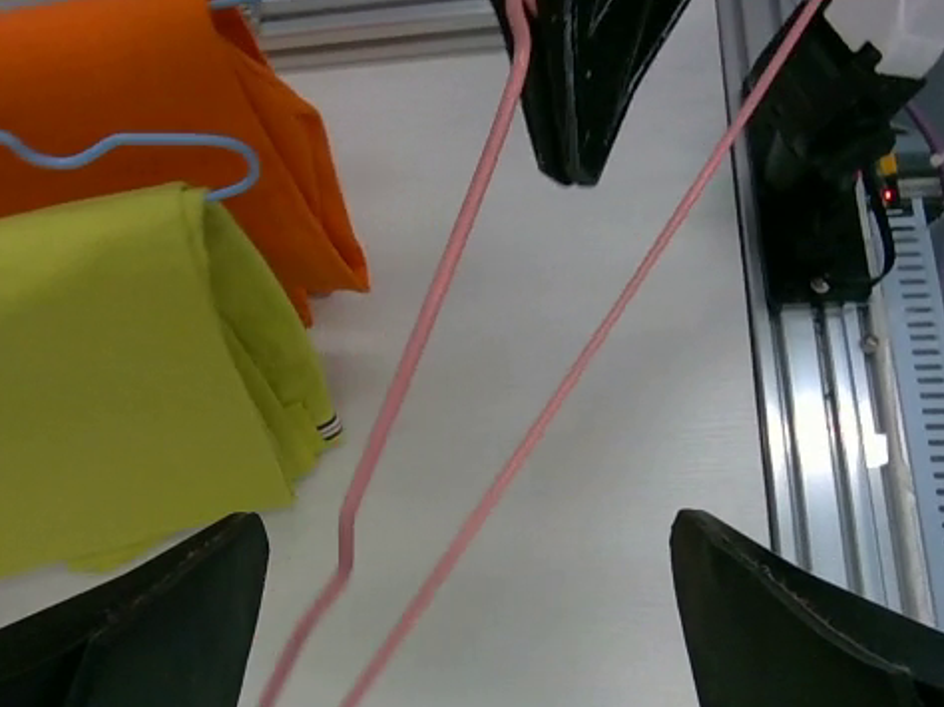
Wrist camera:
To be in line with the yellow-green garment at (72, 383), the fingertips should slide 182 mm left.
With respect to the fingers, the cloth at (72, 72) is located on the left.
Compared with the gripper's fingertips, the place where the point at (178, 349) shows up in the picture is higher.
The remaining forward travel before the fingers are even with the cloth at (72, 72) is 250 mm.
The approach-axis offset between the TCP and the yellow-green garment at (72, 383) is 165 mm.
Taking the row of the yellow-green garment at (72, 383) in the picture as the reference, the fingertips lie below it.
